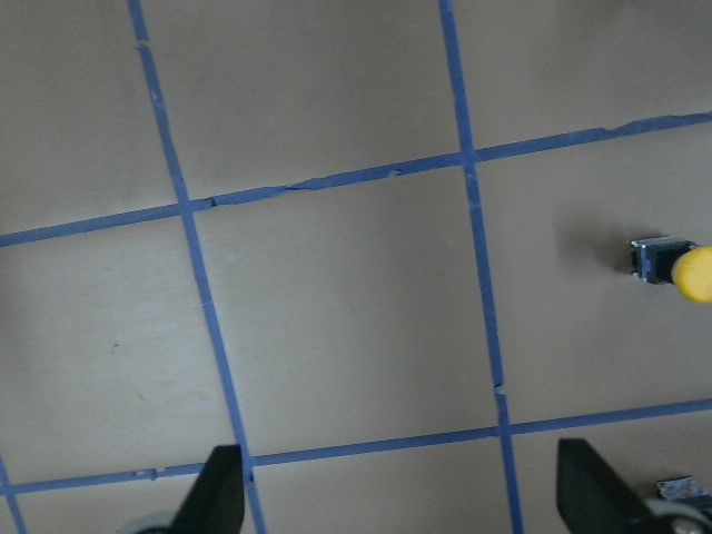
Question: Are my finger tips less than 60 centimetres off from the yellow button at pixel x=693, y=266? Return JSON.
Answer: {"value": true}

